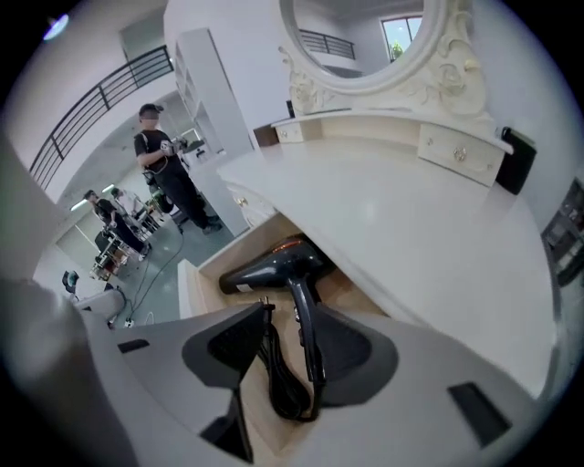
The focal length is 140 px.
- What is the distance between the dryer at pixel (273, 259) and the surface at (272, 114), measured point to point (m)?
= 0.892
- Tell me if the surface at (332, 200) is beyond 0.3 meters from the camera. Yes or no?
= no
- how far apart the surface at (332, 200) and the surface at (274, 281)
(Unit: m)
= 0.150
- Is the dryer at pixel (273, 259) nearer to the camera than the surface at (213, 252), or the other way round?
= dryer at pixel (273, 259)
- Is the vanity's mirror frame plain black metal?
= No, the mirror frame is white and ornately carved.
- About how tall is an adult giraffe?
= An adult giraffe is roughly 4.5 to 5.5 metres tall.
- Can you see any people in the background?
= Yes, there are people in the background on the left.
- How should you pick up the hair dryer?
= Grip its handle firmly and keep the cord from snagging.
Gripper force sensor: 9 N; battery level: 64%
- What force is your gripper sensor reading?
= 9 N.
